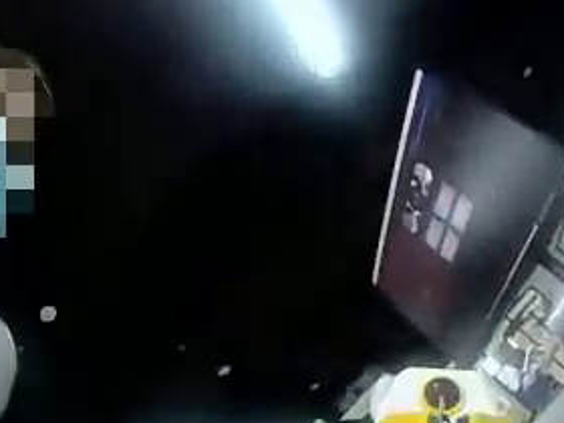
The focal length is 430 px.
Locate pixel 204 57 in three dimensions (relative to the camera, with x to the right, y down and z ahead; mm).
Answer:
(-443, -777, 2072)

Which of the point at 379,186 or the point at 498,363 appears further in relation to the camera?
the point at 498,363

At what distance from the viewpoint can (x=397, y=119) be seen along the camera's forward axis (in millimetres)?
2901

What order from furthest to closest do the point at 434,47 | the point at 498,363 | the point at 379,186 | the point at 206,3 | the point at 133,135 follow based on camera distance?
the point at 498,363
the point at 379,186
the point at 434,47
the point at 133,135
the point at 206,3

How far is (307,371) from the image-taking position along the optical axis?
171.91 inches

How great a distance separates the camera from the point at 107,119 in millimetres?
2023

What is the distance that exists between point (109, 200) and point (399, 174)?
187.9 centimetres

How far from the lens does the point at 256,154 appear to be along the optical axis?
8.468 feet

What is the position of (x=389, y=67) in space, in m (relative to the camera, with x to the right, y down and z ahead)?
(0.625, -0.936, 2.579)

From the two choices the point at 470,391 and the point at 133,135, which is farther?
the point at 133,135

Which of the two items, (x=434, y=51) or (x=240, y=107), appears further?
(x=434, y=51)

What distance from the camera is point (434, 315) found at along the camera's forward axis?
2.999ft

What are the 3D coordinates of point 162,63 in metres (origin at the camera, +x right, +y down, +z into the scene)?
(-0.642, -0.731, 1.993)

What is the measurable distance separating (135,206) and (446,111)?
2.05m

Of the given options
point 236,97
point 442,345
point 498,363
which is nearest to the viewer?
point 442,345

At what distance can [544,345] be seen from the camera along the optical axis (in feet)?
13.31

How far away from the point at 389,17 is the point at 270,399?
3.82 meters

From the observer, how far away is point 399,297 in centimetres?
101.3

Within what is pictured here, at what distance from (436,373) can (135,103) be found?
212.2 centimetres

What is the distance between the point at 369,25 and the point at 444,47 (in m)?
0.66

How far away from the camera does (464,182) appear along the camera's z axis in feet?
2.31

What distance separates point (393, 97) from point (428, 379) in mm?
2745

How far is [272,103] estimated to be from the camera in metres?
2.42
